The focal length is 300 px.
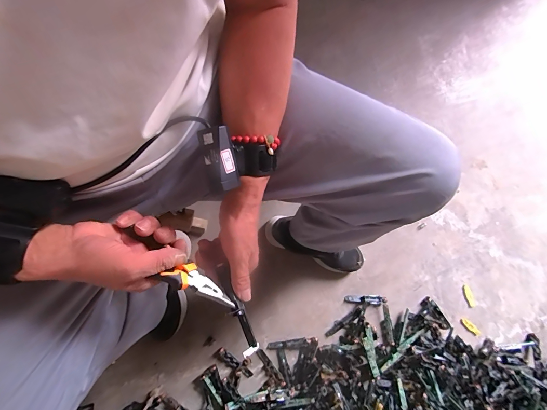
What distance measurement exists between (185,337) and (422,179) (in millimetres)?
660

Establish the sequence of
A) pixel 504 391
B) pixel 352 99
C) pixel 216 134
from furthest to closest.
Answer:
pixel 504 391 → pixel 352 99 → pixel 216 134

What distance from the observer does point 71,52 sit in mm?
203

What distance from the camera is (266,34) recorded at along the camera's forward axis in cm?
30.1

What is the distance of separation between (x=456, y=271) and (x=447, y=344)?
18.8 cm

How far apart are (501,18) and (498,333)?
0.946 m

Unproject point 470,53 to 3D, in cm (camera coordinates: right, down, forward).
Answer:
(59.9, -45.9, 90.0)

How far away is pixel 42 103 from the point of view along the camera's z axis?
0.717ft

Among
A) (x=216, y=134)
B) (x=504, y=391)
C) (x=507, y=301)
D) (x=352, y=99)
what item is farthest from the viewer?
(x=507, y=301)

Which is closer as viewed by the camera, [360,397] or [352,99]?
[352,99]

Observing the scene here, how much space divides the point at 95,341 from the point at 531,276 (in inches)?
40.57

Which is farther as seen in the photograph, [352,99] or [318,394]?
[318,394]

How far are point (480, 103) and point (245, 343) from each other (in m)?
0.970

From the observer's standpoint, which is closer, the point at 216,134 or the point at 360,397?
the point at 216,134

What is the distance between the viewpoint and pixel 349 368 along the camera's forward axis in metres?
0.739

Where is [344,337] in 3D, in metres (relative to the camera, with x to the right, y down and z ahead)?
(0.181, 0.337, 0.752)

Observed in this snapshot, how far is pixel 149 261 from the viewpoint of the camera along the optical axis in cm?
29.9

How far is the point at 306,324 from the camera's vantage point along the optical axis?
0.757 meters

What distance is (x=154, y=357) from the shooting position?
709 mm

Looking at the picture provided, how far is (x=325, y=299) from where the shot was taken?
774 millimetres

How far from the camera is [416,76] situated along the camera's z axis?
876 millimetres

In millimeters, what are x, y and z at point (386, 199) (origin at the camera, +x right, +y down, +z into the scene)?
(137, -7, 360)

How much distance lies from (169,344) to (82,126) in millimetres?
636
